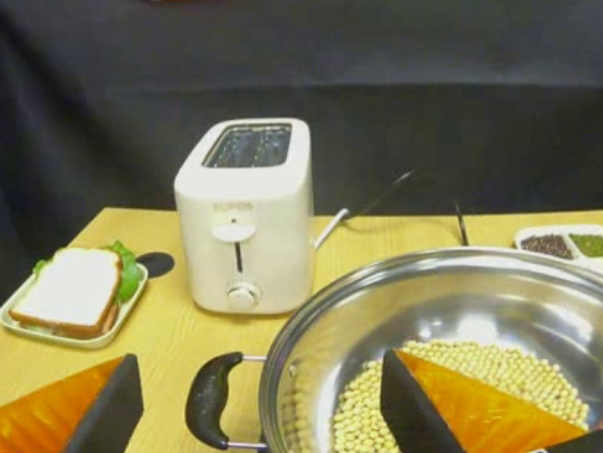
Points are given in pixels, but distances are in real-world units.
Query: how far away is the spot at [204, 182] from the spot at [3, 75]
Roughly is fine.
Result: 52 centimeters
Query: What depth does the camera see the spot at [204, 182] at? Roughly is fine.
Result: 37 centimeters
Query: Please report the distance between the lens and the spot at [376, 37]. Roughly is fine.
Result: 56 centimeters
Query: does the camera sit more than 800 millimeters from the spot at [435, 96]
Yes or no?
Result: no
